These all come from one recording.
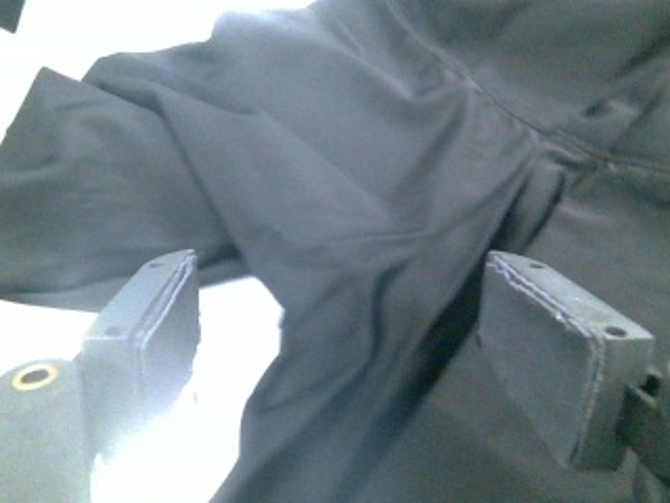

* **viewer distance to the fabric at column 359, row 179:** 198 mm
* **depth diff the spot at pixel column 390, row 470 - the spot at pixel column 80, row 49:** -127 mm
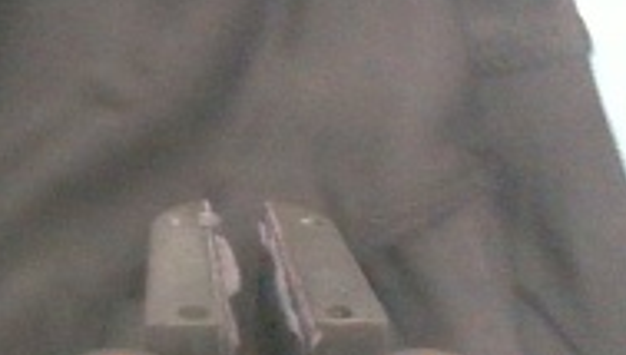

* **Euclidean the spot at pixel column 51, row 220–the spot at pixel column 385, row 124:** 77 mm
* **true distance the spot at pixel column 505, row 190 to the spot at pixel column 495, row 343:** 35 mm
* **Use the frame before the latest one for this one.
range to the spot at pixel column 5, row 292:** 146 mm
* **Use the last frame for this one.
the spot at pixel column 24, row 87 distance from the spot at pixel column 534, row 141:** 115 mm
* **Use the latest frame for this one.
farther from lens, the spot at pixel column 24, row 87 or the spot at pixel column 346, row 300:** the spot at pixel column 24, row 87
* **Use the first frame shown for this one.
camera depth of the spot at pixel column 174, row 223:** 159 mm
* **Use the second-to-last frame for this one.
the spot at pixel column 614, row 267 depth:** 175 mm
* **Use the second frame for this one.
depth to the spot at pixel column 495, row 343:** 162 mm
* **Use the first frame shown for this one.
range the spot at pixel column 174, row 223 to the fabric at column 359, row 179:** 81 mm
